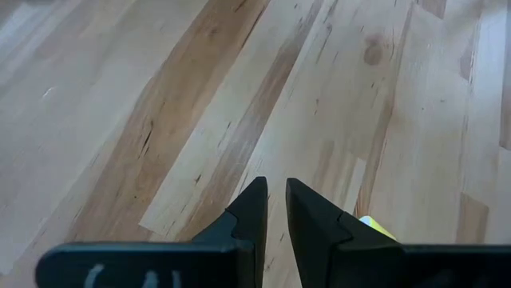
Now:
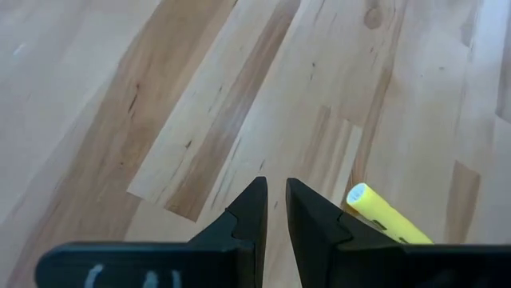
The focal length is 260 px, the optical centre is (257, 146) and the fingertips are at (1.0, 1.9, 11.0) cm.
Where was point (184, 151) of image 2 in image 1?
[193, 185]
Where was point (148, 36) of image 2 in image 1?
[163, 76]
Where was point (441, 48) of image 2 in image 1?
[441, 81]
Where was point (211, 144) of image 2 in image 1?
[219, 178]
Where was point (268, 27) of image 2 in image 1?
[274, 66]
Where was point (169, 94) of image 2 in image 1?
[181, 130]
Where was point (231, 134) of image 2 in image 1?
[238, 169]
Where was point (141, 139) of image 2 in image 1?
[154, 173]
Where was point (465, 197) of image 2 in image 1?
[474, 230]
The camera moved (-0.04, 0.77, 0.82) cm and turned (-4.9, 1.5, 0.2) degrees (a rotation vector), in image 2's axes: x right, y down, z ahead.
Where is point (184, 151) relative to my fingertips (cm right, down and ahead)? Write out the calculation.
In image 1: (193, 185)
Lens distortion: small
Without the rotation = (193, 185) rotated by (4.9, -1.5, -0.2) degrees = (186, 163)
Shift in y = 163 − 151 = 12 px
Pixels from centre = 163 − 146 = 17 px
Depth = (focal length × move down − pixels from centre × move ahead) ÷ shift = (260 × 0.77 − 17 × 0.82) ÷ 12 = (200.2 − 13.94) ÷ 12 = 186.26 ÷ 12 = 15.5 cm
Right of the camera = (x − centre x) × depth ÷ focal length = (184 − 257) × 15.5 ÷ 260 = -4.4 cm
Down from the camera = (y − centre y) × depth ÷ focal length = (151 − 146) × 15.5 ÷ 260 = 0.3 cm
Offset = (right, down, depth) − fingertips = (-4.4, 0.3, 15.5) − (1.0, 1.9, 11.0) = (-5.4, -1.6, 4.5) cm
Between the fingers? no
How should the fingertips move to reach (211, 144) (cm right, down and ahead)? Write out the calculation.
In image 1: (219, 178)
Lens distortion: small
Without the rotation = (219, 178) rotated by (4.9, -1.5, -0.2) degrees = (212, 156)
Shift in y = 156 − 144 = 12 px
Pixels from centre = 156 − 146 = 10 px
Depth = (focal length × move down − pixels from centre × move ahead) ÷ shift = (260 × 0.77 − 10 × 0.82) ÷ 12 = (200.2 − 8.2) ÷ 12 = 192 ÷ 12 = 16.0 cm
Right of the camera = (x − centre x) × depth ÷ focal length = (211 − 257) × 16.0 ÷ 260 = -2.8 cm
Down from the camera = (y − centre y) × depth ÷ focal length = (144 − 146) × 16.0 ÷ 260 = -0.1 cm
Offset = (right, down, depth) − fingertips = (-2.8, -0.1, 16.0) − (1.0, 1.9, 11.0) = (-3.8, -2.0, 5.0) cm
Between the fingers? no
